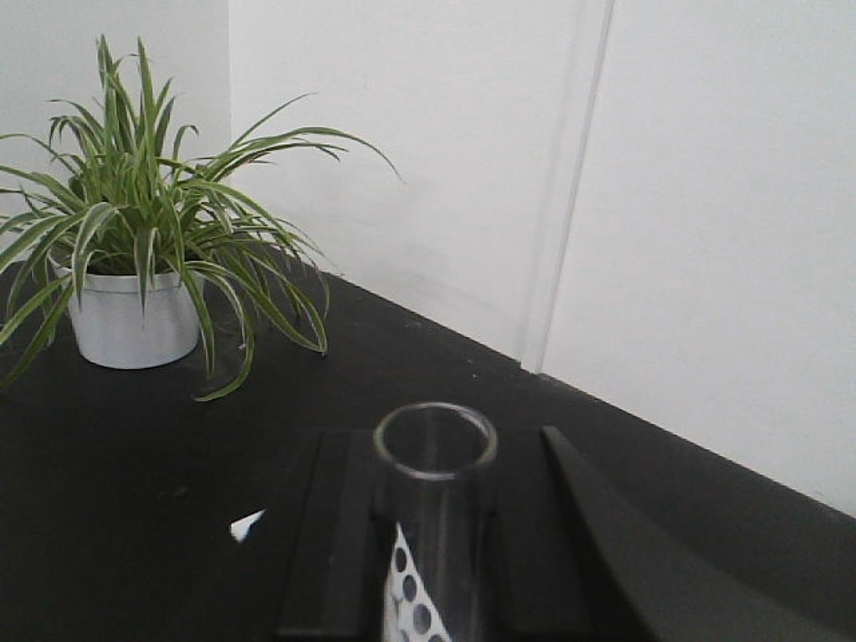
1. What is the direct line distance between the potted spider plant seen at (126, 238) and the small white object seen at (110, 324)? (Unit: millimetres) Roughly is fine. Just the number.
112
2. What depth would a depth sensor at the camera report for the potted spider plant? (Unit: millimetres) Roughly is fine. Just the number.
723
